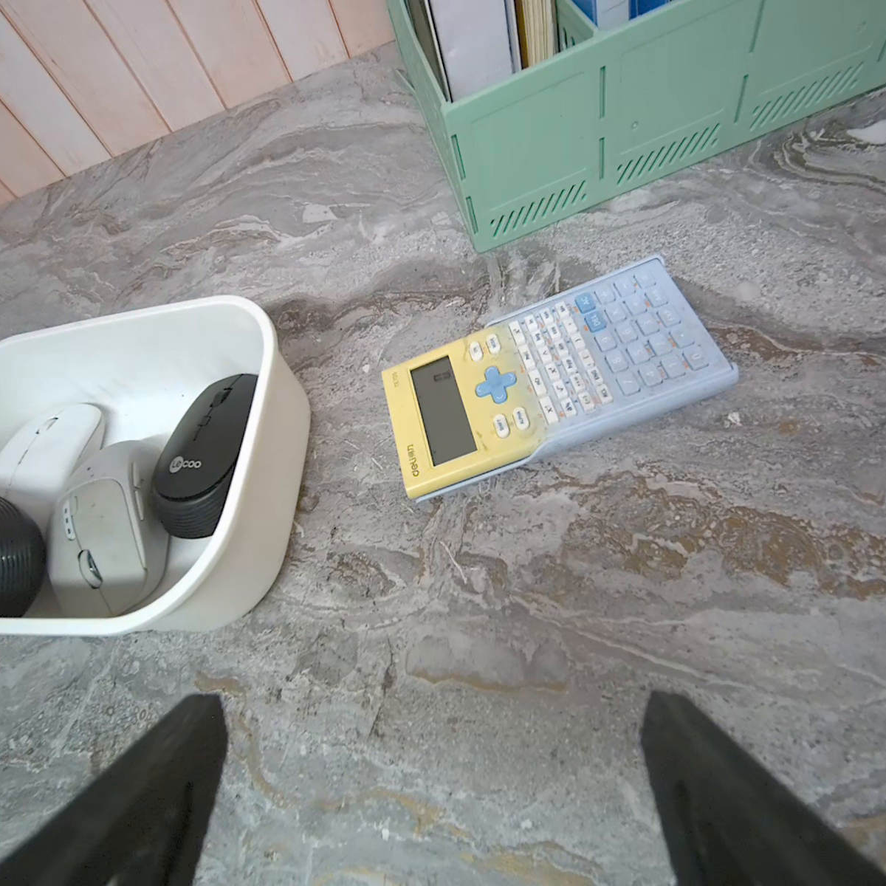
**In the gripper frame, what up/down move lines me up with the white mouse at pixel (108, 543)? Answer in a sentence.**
The TCP, moving up or down in the gripper frame to center on the white mouse at pixel (108, 543), needs to go 7.4 cm down.

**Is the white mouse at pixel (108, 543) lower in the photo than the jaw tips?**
No.

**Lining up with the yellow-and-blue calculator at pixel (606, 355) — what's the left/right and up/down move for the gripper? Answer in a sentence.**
Translate 8.3 cm right and 1.1 cm up.

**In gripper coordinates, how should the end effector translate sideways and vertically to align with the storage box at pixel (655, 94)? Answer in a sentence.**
To center the storage box at pixel (655, 94) on the tool axis, the gripper moves 11.7 cm right and 12.4 cm up.

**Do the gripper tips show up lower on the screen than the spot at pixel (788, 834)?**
No.

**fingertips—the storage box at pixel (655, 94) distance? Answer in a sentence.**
Distance is 30.9 cm.

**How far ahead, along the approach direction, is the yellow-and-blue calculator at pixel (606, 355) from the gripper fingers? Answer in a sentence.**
The yellow-and-blue calculator at pixel (606, 355) is 17.8 cm ahead.

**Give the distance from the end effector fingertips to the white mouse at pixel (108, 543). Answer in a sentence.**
The fingertips are 23.6 cm from the white mouse at pixel (108, 543).

